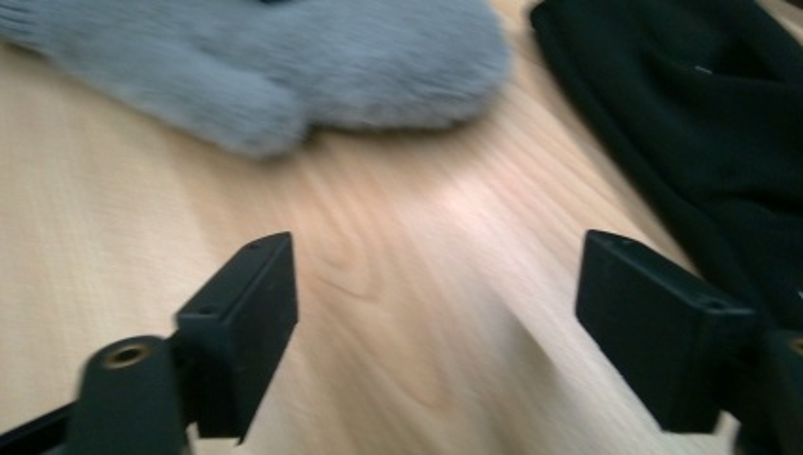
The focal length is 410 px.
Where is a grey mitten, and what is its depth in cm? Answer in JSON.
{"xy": [249, 71], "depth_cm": 14.4}
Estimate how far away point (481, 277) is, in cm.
12.8
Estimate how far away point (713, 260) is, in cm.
12.4
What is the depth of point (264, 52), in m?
0.14
